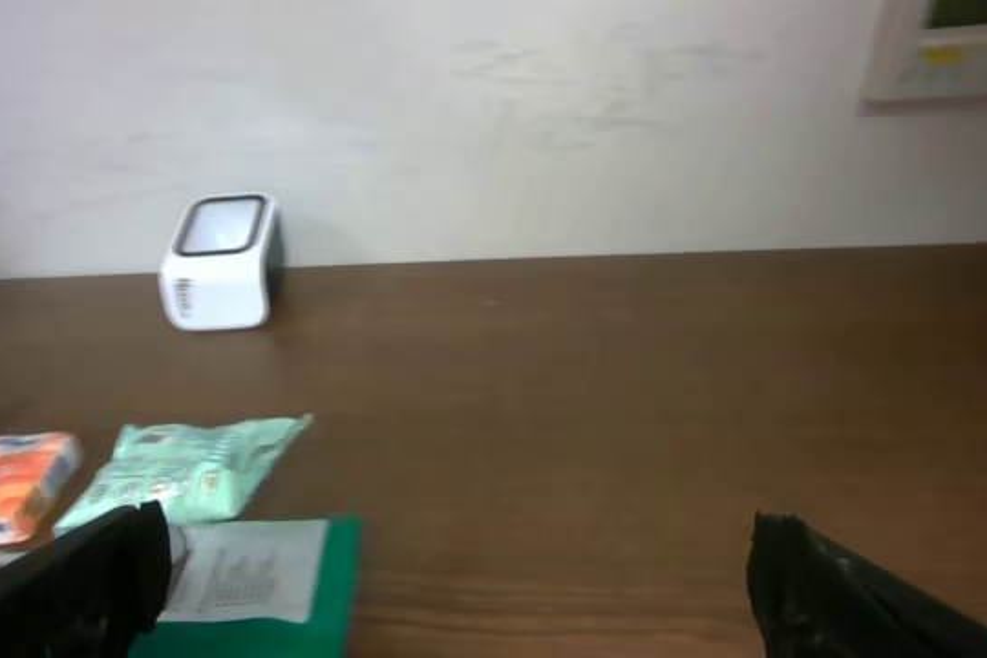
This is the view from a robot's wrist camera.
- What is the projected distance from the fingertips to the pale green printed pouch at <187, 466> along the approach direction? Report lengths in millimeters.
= 192
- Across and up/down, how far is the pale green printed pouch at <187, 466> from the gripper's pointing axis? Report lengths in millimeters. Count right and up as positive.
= -143, -134
